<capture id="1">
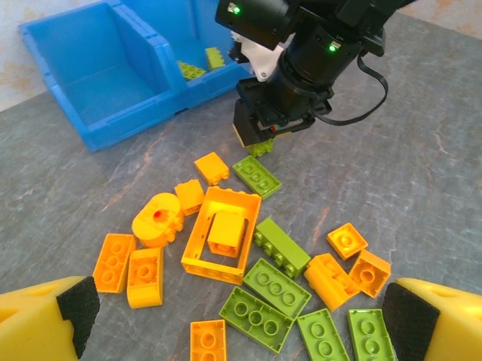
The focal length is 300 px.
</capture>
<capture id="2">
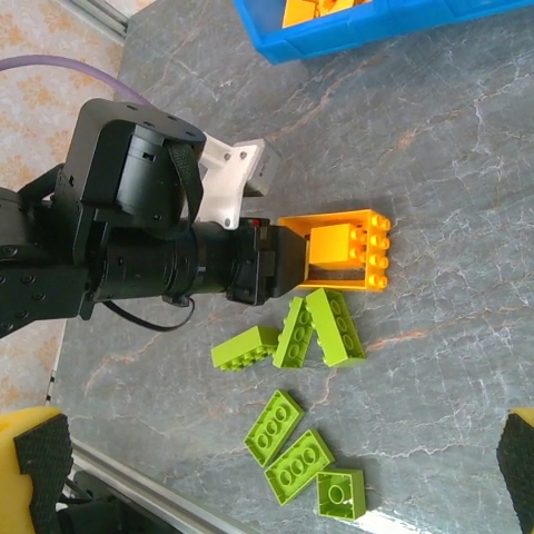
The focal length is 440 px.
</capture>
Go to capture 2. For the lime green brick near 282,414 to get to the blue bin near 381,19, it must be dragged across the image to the right.
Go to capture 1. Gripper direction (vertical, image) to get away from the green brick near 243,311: up.
